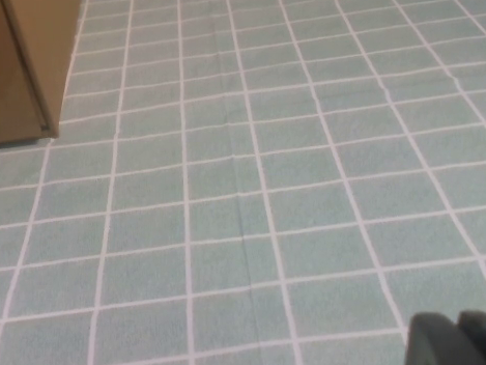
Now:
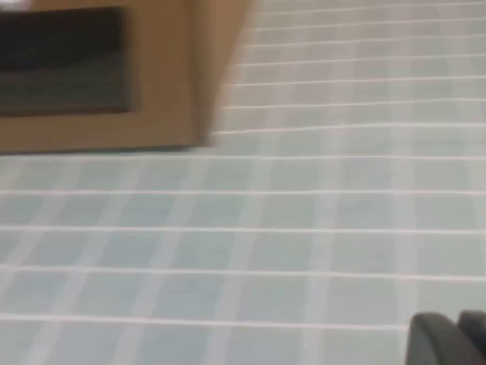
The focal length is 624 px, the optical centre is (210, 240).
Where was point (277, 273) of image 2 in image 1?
[144, 248]
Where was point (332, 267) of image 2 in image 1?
[196, 233]
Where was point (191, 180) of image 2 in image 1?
[41, 173]
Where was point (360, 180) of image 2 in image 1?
[210, 149]
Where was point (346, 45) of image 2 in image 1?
[177, 25]
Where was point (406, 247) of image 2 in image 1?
[262, 203]
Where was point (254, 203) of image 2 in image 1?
[111, 186]
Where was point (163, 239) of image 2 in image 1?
[20, 235]
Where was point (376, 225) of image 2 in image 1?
[232, 188]
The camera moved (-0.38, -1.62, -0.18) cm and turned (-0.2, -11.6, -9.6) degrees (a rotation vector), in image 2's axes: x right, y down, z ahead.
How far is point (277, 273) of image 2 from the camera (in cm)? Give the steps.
Match in image 1: (144, 248)
Lens distortion: small
With the camera's turn undone = (144, 248) rotated by (0.2, 11.6, 9.6) degrees = (270, 245)
Disparity in y = 245 - 273 = -28 px
Pixels from centre = 245 - 240 = 5 px
Depth = (focal length * move down - pixels from centre * move ahead) / disparity = (624 * (-1.62) - 5 * (-0.18)) / (-28) = (-1010.88 - (-0.9)) / (-28) = -1009.98 / (-28) = 36.1 cm
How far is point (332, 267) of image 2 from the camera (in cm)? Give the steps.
Match in image 1: (196, 233)
Lens distortion: small
With the camera's turn undone = (196, 233) rotated by (0.2, 11.6, 9.6) degrees = (325, 239)
Disparity in y = 239 - 267 = -28 px
Pixels from centre = 239 - 240 = -1 px
Depth = (focal length * move down - pixels from centre * move ahead) / disparity = (624 * (-1.62) - (-1) * (-0.18)) / (-28) = (-1010.88 - 0.18) / (-28) = -1011.06 / (-28) = 36.1 cm
